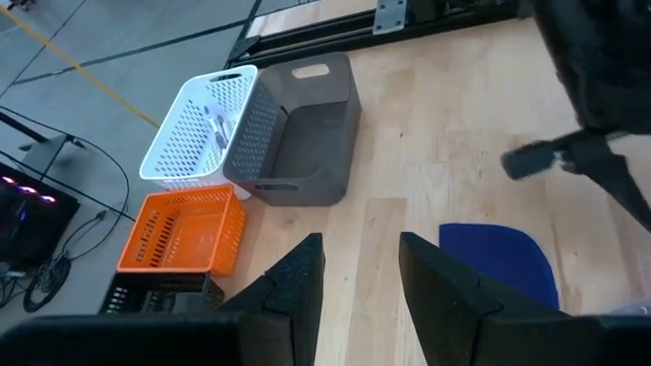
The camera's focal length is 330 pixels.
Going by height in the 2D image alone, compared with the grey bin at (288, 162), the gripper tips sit lower.
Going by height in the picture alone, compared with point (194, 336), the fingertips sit higher.
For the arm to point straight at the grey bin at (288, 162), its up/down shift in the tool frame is 2.9 inches down.
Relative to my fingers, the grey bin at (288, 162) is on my left.
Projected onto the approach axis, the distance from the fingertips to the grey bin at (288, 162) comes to 14.2 inches.
